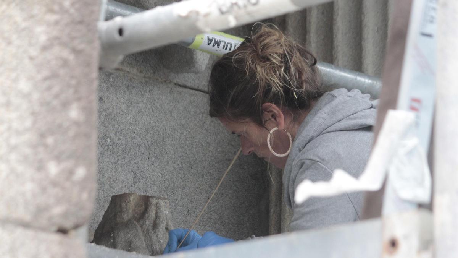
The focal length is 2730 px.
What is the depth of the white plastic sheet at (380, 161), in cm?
299.9
